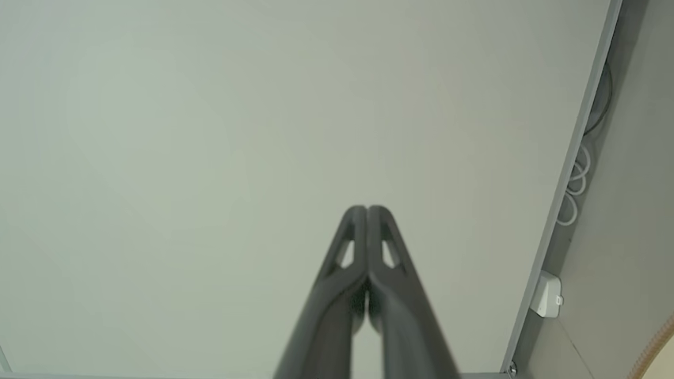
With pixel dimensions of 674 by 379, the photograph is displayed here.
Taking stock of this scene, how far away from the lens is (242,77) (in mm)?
623

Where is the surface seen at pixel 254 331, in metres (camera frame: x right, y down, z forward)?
(-0.178, 0.306, 0.847)

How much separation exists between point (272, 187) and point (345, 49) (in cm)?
26.6

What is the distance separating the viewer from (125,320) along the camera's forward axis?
83.3cm

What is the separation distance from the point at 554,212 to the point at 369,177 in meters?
0.372

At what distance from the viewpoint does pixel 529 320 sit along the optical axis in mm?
930

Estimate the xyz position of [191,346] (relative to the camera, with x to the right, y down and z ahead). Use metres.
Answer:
(-0.319, 0.344, 0.865)

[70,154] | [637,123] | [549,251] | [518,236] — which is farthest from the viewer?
[549,251]

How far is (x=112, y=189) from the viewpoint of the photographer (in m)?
0.707

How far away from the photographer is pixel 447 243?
0.753 m

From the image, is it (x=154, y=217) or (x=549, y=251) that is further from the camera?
(x=549, y=251)

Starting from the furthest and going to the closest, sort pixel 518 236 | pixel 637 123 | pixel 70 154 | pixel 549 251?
pixel 549 251 → pixel 518 236 → pixel 70 154 → pixel 637 123

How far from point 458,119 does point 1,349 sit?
3.529 feet

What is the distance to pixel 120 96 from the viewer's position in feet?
2.089

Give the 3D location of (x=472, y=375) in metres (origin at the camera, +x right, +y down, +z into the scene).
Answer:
(0.327, 0.454, 0.905)

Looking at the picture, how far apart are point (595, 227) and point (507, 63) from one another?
0.363 metres

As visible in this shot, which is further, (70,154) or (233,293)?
(233,293)

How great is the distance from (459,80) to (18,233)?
0.838m

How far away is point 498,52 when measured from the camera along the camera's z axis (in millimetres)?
601

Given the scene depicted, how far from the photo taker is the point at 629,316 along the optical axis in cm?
59.5

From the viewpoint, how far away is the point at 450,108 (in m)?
0.640

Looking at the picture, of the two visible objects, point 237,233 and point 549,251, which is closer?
point 237,233

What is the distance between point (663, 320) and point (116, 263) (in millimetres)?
947
